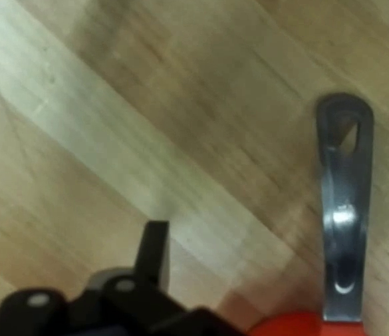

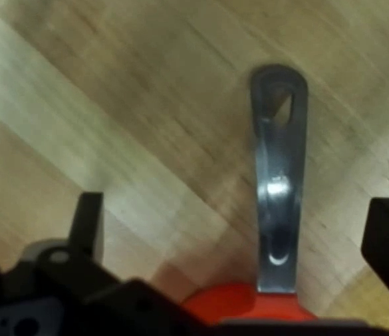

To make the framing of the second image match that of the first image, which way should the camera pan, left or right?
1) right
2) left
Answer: 2
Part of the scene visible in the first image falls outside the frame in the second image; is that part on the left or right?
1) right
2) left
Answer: 2
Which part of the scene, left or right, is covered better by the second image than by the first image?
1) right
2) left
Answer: 1
